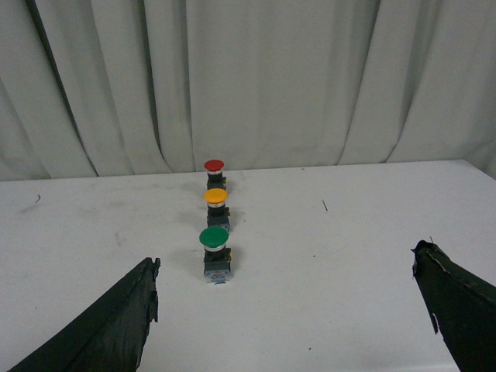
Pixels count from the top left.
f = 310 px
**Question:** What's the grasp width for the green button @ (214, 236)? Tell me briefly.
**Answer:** The green button @ (214, 236): about 0.038 meters.

